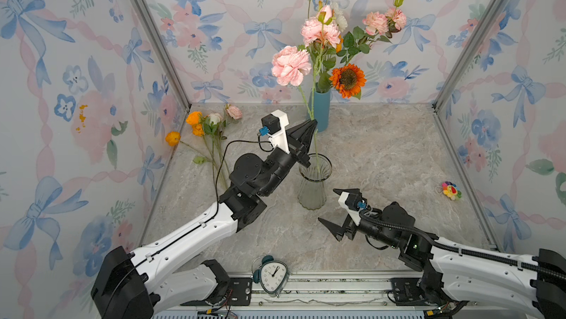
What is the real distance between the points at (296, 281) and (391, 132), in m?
0.701
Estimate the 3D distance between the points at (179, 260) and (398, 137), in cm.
94.3
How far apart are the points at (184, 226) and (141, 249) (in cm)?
7.3
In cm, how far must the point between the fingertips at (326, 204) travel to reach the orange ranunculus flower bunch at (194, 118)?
69.1
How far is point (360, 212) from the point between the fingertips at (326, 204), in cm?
10.4
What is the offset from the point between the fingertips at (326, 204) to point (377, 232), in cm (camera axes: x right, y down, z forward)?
11.8, 4.6, -8.7
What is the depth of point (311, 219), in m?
0.897
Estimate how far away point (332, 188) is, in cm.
97.1
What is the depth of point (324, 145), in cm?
109.0
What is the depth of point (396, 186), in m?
0.977
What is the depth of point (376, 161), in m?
1.046
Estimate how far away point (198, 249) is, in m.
0.483
